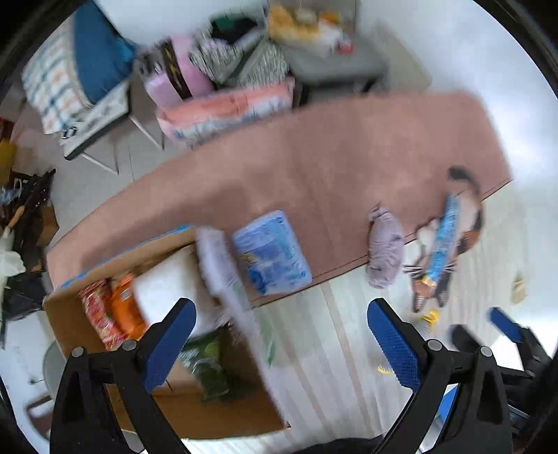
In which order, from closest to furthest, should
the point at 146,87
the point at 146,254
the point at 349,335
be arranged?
1. the point at 146,254
2. the point at 349,335
3. the point at 146,87

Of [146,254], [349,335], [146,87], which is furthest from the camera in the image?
[146,87]

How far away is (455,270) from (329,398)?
0.32m

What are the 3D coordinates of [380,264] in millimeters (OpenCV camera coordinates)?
(127, 34, 250)

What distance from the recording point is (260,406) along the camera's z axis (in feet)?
0.74

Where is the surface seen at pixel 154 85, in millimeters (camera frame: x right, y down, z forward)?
(-429, -515, 495)

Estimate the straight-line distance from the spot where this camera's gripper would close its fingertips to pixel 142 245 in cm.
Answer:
12.4

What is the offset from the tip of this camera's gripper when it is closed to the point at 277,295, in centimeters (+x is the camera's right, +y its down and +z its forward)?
(-0.3, 4.3, 14.6)

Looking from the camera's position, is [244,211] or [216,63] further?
[216,63]

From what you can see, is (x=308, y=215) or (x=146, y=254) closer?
(x=146, y=254)

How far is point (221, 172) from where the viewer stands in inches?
10.69

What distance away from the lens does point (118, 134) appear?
37.05 inches

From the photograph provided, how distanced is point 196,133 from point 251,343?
71.6cm

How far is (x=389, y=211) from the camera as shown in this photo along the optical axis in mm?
282

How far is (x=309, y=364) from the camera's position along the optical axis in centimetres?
28.1

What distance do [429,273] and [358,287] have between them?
12.8 cm

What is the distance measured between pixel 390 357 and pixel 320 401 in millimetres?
308

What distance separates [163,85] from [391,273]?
826 millimetres

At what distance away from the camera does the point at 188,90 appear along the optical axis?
593 mm

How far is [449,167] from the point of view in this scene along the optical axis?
0.934 ft

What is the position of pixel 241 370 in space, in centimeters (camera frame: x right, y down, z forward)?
(-5.7, 19.4, 26.5)

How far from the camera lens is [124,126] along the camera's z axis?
94.3 centimetres

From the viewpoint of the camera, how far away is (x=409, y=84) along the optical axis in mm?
528

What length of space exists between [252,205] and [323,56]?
691mm

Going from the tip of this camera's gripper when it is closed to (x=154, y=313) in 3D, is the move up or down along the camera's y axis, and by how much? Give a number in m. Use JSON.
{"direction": "down", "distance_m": 0.053}

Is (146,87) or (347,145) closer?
(347,145)

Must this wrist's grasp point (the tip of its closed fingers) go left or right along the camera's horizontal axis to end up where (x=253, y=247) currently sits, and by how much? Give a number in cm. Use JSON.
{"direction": "left", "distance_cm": 3.1}
